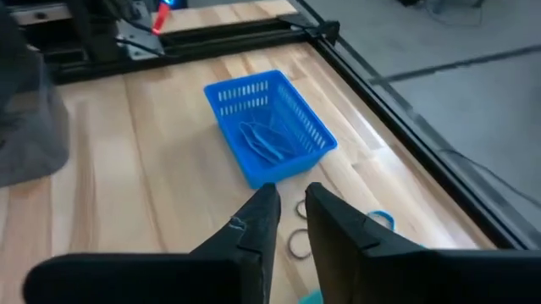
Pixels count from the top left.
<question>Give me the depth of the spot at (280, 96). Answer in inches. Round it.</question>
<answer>16 inches.</answer>
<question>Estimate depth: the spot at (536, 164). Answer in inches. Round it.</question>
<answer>62 inches.</answer>
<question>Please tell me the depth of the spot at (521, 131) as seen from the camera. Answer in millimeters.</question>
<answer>1723 millimeters.</answer>
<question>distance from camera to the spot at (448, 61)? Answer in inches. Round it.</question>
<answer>85 inches.</answer>
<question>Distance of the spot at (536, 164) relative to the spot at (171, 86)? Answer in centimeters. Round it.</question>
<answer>203 centimeters.</answer>
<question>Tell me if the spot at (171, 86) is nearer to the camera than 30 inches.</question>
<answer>Yep.</answer>
